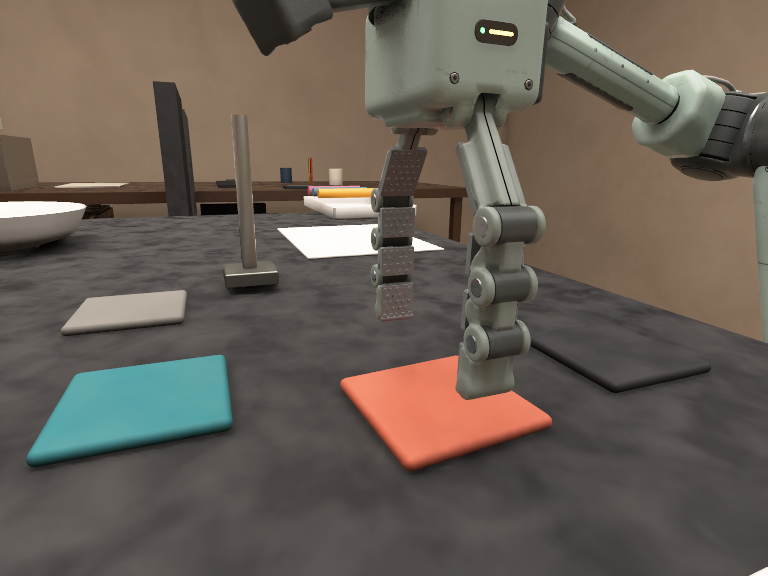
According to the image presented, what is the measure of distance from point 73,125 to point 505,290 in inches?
129.75

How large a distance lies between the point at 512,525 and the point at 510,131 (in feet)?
12.871

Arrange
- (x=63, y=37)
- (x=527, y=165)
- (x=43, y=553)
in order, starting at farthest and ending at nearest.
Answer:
(x=527, y=165) > (x=63, y=37) > (x=43, y=553)

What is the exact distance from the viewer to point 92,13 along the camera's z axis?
2580 millimetres

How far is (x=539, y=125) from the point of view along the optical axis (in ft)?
11.110

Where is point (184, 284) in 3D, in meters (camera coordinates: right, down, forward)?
(-0.226, -0.004, 0.509)

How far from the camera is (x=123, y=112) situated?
2.755 m

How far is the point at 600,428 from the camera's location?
0.242 metres

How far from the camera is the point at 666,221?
8.244 ft

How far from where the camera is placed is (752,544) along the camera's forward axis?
0.556 feet

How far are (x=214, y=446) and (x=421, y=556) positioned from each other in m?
0.117

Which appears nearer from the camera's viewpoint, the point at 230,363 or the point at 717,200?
the point at 230,363

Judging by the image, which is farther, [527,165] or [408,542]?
[527,165]

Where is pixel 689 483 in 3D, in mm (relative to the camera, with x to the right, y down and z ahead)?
(137, 88, 201)

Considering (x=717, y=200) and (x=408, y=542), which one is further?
(x=717, y=200)

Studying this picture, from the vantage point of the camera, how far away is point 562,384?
29.0 centimetres

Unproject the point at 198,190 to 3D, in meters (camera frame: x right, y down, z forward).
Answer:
(-0.831, -0.437, 2.012)

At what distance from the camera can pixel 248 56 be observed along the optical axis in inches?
114.97

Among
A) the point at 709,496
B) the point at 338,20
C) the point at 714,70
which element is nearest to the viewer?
the point at 709,496

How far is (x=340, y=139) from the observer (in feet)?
10.728

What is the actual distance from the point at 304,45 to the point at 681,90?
296.4 centimetres

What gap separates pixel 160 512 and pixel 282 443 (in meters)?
0.061

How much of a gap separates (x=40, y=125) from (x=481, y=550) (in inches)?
132.55
